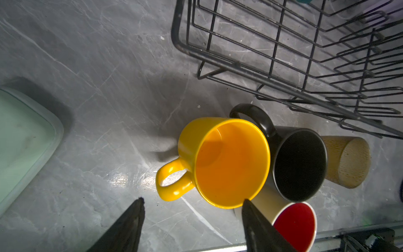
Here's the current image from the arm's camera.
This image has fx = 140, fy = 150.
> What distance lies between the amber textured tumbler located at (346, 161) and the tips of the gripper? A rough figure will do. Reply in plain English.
Straight-line range from the fingertips to the amber textured tumbler located at (346, 161): 12 in.
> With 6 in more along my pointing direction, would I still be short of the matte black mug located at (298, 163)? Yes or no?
No.
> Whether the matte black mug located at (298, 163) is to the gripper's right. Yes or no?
Yes.
